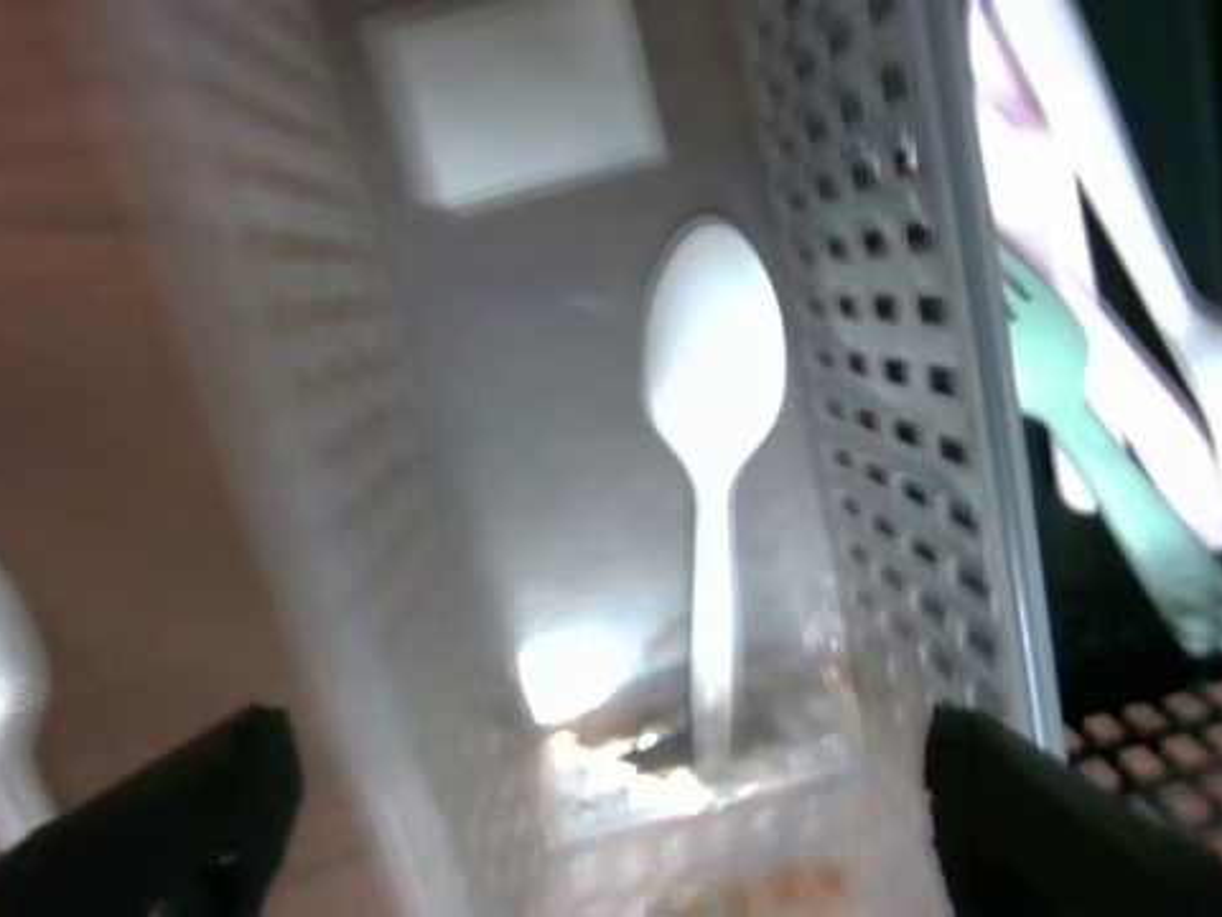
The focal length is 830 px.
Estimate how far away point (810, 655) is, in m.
0.246
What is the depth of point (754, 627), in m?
0.243
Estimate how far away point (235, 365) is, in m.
0.218
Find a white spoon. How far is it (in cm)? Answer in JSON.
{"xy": [716, 347], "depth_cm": 22.4}
